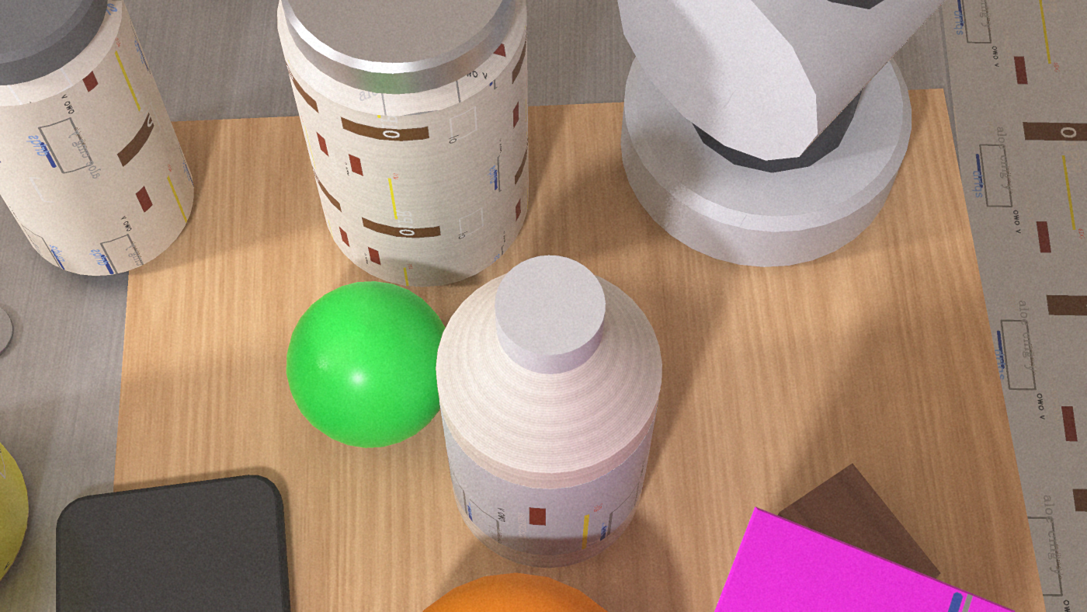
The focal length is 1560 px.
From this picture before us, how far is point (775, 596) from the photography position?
0.36m

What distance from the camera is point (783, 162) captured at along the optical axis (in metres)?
0.55

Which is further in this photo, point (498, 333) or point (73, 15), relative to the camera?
point (73, 15)

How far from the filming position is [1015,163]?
166.1 centimetres

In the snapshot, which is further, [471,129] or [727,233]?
[727,233]

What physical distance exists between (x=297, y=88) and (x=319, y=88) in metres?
0.02

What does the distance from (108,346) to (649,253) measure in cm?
20.2

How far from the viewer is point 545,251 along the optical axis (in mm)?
583

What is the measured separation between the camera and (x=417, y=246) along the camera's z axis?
54.1 centimetres

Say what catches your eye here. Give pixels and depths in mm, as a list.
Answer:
- ball (366,364): 503 mm

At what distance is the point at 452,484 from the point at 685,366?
96mm

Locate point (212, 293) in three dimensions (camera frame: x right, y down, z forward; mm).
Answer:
(-122, -5, 574)

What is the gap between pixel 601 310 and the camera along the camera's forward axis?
421 millimetres

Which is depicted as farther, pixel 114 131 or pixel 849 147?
pixel 849 147

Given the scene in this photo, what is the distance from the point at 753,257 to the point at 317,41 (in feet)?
0.63

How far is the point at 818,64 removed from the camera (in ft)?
1.52

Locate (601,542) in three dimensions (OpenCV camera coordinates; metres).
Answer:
(0.019, 0.079, 0.521)

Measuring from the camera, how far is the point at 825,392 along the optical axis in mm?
558
